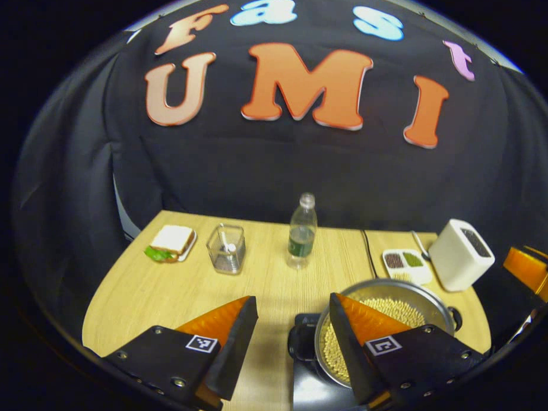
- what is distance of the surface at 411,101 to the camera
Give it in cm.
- Looks like 34.7 centimeters.
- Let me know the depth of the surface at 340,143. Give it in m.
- I'd say 0.465 meters.
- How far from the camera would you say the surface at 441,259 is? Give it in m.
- Estimated at 0.375 meters.
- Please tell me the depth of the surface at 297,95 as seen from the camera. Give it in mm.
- Around 402 millimeters.
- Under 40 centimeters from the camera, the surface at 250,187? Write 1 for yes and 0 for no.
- 0
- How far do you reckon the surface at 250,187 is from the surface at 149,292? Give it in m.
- Just about 0.457 meters.
